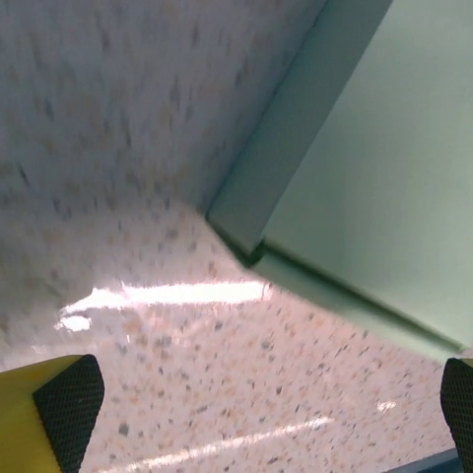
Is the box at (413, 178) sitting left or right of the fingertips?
right
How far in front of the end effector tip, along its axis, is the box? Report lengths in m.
0.035 m
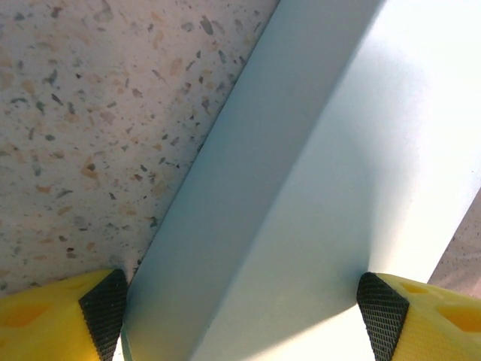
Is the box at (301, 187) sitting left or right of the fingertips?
right
